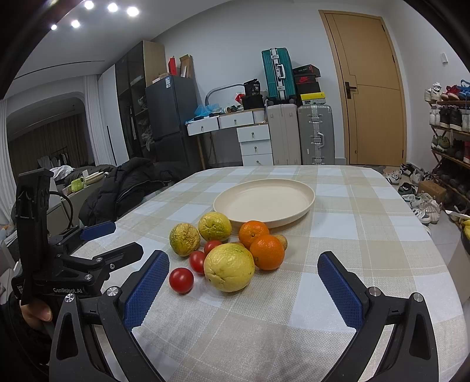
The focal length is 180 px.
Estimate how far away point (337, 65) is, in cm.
187.1
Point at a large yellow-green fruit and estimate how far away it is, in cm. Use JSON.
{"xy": [229, 266], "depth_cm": 17.5}
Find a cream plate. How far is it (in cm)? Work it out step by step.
Location: (273, 202)
Edge pixels: (213, 203), (312, 203)
Apparent size = 312 - 213 = 99 px
Real size ~ 20.5 cm
Depth = focal length * real size / apparent size = 180 * 20.5 / 99 = 37.3 cm
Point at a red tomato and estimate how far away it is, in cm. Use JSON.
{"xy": [181, 277], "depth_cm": 18.9}
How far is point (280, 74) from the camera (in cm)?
177.3
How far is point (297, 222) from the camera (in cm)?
30.8
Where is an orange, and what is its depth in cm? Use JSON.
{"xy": [266, 249], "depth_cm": 20.4}
